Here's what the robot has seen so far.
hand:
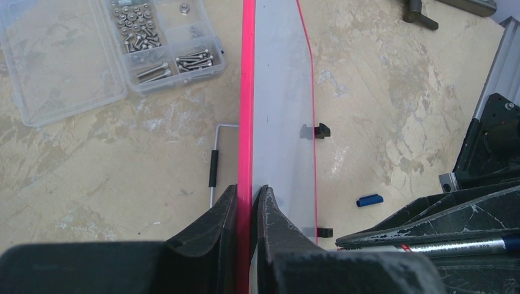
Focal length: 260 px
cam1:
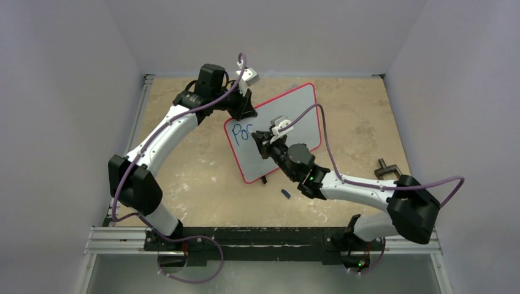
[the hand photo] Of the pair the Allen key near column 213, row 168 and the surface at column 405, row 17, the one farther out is the surface at column 405, row 17.
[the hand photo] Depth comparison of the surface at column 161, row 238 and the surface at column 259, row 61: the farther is the surface at column 161, row 238.
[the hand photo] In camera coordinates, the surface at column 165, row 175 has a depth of 0.365 meters.
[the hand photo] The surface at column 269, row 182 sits 0.156 meters from the camera.
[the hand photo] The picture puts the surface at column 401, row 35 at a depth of 0.496 meters.
